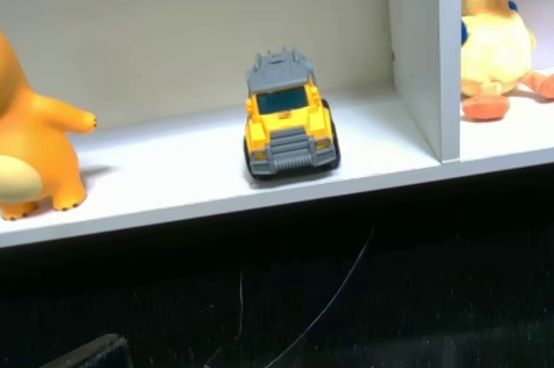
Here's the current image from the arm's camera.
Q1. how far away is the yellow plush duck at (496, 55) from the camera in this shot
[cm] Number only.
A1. 32.5

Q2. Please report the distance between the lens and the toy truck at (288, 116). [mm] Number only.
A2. 286

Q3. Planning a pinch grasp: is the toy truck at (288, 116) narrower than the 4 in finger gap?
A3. Yes

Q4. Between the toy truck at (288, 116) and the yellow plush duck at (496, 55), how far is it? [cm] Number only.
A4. 16.5

